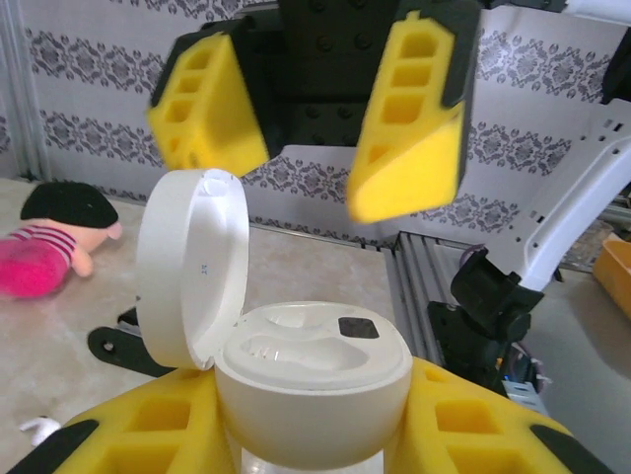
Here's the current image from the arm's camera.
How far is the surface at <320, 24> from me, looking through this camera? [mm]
150 millimetres

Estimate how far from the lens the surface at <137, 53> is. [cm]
64.1 centimetres

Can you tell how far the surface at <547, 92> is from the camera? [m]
0.627 metres

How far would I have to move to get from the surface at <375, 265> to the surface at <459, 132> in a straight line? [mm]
565 millimetres

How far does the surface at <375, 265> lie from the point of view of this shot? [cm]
66.1 centimetres

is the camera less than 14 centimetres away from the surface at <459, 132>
yes

